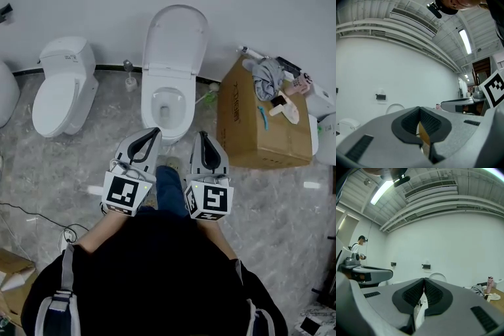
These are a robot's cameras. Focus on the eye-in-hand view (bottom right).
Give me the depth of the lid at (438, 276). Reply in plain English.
Somewhere near 0.7 meters.
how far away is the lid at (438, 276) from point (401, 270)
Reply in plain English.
Around 1.1 meters, point to point.
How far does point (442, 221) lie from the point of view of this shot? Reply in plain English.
That's 1.2 meters.
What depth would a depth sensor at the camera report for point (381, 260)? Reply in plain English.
About 2.0 meters.
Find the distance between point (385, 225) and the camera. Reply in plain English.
It's roughly 1.8 meters from the lens.
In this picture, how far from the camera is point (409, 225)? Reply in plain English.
I'd say 1.7 meters.
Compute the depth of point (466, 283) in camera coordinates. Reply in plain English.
Roughly 0.6 meters from the viewpoint.
